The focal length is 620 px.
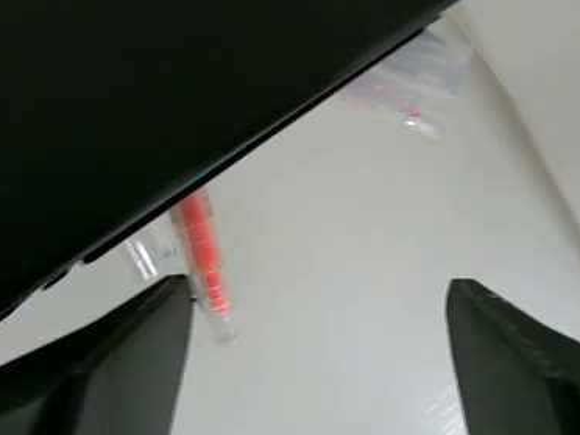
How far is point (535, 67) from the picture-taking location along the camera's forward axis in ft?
1.319

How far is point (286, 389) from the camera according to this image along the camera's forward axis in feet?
1.480

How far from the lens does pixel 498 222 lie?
464 mm

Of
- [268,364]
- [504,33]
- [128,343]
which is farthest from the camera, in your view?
[268,364]

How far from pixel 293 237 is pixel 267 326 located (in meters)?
0.066

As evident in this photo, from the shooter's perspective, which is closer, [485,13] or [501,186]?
[485,13]

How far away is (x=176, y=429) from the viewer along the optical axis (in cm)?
44.1

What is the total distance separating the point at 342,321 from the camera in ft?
1.485

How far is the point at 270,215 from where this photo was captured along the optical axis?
0.435 m

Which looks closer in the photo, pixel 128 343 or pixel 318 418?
pixel 128 343

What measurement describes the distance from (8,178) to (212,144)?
27 millimetres

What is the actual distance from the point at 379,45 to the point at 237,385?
38.6 cm

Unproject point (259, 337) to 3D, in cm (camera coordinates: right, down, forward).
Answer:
(-2.1, 8.5, 44.4)

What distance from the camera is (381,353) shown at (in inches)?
18.13

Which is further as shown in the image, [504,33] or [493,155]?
[493,155]

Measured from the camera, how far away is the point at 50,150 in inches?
3.25

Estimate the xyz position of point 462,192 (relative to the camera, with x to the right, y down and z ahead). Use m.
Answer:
(0.130, -0.019, 0.457)

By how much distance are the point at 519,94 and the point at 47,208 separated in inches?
16.43

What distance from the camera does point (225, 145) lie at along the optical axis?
8.7 cm

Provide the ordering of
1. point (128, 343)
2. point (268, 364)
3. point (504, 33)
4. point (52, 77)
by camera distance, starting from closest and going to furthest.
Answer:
point (52, 77) → point (128, 343) → point (504, 33) → point (268, 364)

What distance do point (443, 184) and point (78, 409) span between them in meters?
0.399

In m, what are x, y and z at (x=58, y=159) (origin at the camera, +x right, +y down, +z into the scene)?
(-0.031, -0.008, 0.083)
